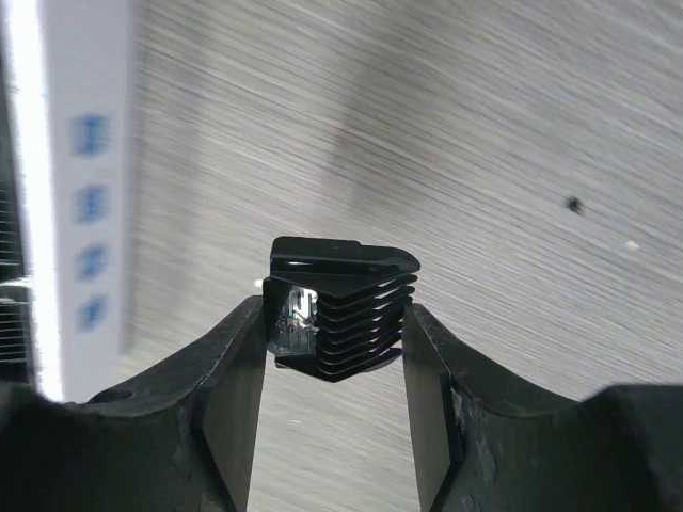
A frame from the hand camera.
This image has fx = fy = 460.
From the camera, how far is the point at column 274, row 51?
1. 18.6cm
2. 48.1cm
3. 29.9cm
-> 1
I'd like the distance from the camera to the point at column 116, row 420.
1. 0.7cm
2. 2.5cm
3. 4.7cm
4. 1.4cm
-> 3
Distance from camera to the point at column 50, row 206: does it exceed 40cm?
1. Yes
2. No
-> 2
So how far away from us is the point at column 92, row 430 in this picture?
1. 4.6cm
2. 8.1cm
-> 1
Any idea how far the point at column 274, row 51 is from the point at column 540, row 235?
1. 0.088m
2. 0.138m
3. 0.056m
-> 2
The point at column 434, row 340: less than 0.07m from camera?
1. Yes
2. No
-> 2
